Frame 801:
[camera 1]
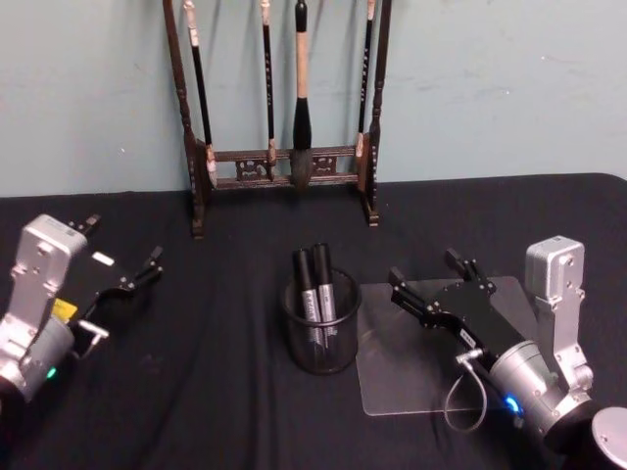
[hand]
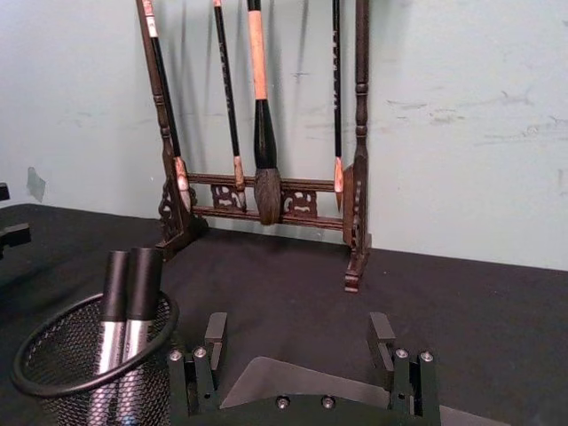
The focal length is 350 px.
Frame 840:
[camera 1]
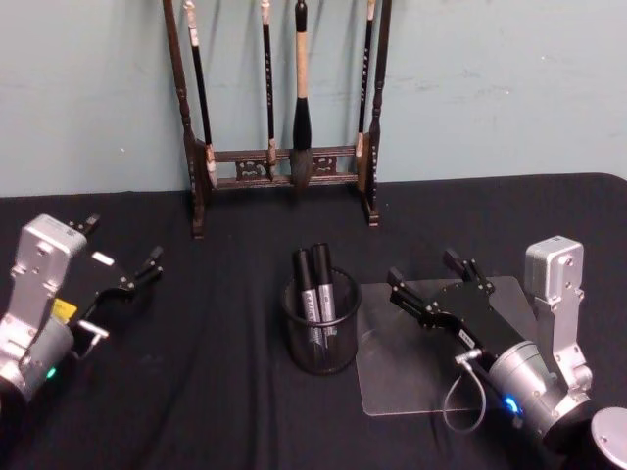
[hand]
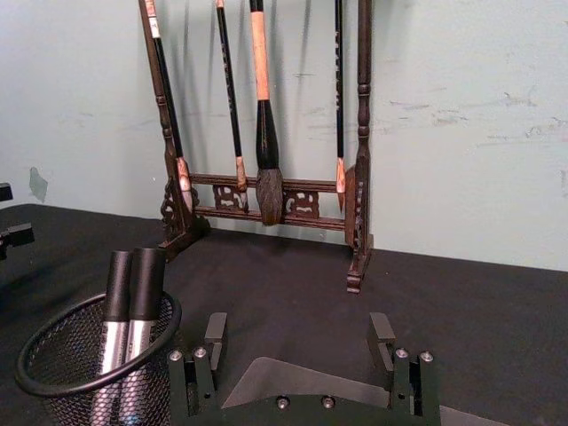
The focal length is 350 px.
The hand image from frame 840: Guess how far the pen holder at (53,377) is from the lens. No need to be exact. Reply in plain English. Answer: Depth: 0.21m.
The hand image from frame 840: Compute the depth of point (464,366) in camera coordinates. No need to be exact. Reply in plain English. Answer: Estimated at 0.27m.
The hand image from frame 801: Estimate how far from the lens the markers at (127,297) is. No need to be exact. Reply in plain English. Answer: The camera is 0.22m from the markers at (127,297).
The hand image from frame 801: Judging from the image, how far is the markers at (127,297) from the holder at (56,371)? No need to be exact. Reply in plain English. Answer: I get 0.06m.
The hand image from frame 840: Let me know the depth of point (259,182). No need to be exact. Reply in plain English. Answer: Close to 0.39m.
